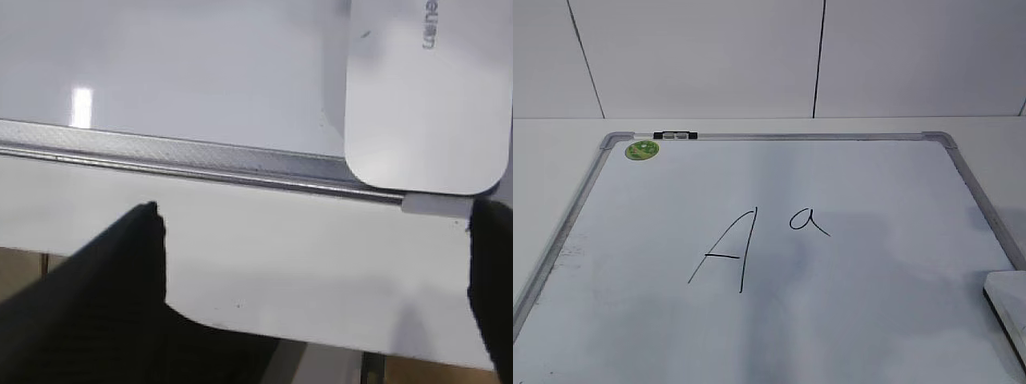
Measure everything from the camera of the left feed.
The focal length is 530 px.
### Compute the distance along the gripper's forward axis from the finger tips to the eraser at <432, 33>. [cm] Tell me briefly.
Roughly 10.2 centimeters.

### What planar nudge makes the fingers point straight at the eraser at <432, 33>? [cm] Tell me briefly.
Shift 4.8 centimeters to the right and 1.9 centimeters up.

